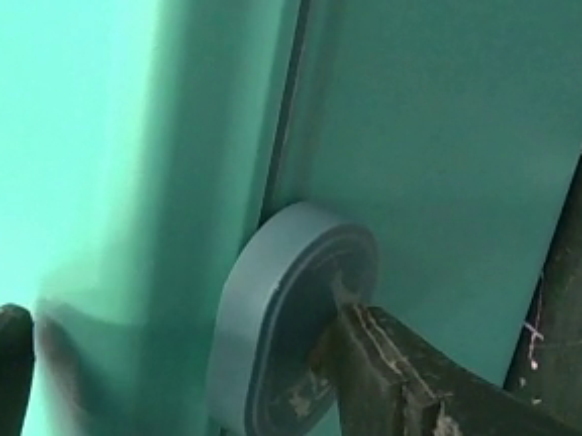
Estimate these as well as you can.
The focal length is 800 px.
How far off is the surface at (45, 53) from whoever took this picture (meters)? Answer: That's 0.136 m.
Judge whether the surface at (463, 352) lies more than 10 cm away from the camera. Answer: Yes
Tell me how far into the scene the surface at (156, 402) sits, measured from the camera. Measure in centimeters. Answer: 14.2 cm from the camera.
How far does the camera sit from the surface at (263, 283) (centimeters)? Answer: It's 13.3 cm away.
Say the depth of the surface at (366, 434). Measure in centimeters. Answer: About 12.4 cm from the camera.
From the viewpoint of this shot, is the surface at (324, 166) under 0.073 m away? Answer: No
